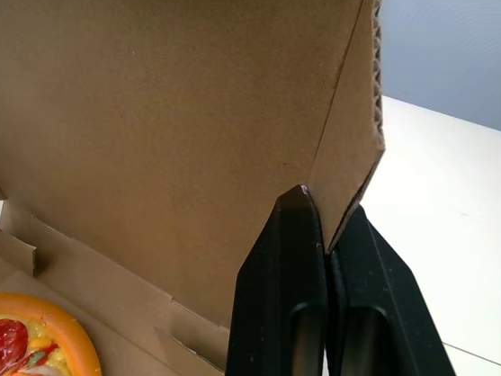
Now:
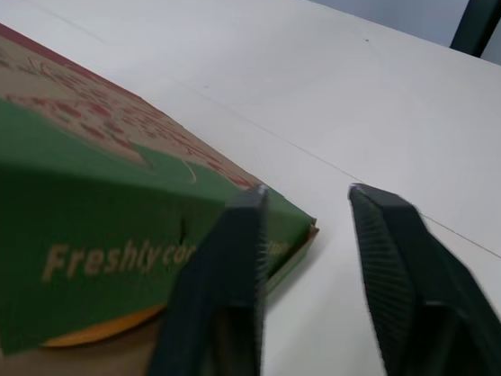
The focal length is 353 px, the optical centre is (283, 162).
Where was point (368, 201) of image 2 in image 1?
on the gripper
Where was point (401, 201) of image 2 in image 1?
on the gripper
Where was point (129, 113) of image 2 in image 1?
out of view
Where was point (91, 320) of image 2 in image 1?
on the gripper
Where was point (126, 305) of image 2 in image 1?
on the gripper
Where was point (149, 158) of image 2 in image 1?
moved
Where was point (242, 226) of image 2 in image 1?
on the gripper
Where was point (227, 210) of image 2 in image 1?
on the gripper
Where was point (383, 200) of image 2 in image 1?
on the gripper
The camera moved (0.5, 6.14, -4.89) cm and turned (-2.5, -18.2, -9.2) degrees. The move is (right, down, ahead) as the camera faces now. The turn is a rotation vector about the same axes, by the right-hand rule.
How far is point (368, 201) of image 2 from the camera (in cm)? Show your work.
Match in image 1: it moves with the camera, so can't triangulate
Depth by eye ≈ 8.7 cm
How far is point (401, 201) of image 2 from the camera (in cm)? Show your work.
Match in image 1: it moves with the camera, so can't triangulate
Depth by eye ≈ 8.3 cm
